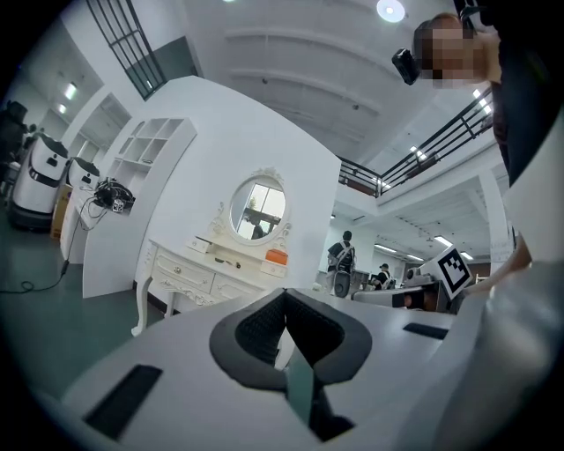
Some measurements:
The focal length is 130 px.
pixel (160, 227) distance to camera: 101 centimetres.
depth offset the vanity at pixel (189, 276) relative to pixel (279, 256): -32 centimetres.
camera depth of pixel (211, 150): 119 centimetres.
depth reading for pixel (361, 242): 396 centimetres.
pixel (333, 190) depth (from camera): 122 centimetres.
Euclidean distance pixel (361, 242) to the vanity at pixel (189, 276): 455 centimetres.
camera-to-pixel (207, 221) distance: 106 centimetres.
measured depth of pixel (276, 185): 117 centimetres.
